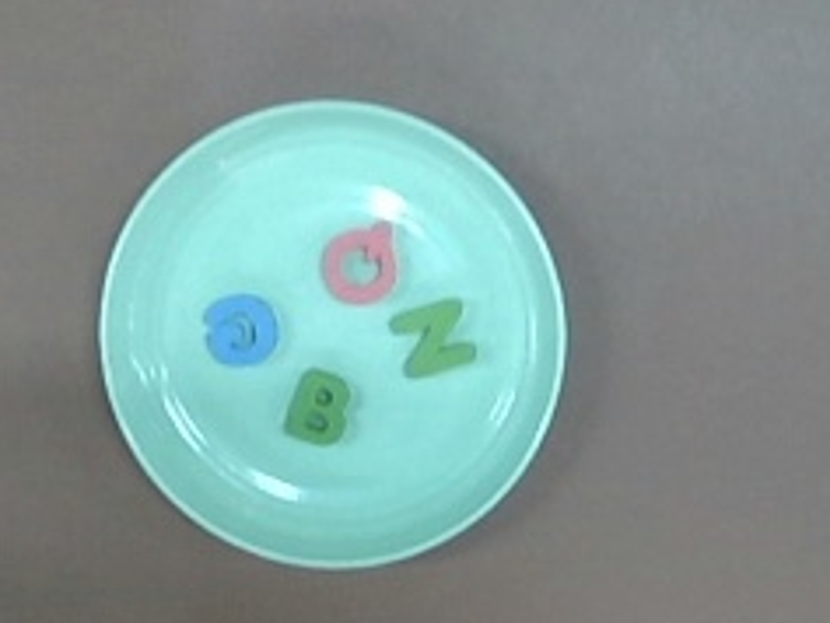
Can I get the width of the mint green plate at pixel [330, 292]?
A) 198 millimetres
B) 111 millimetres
A) 198 millimetres
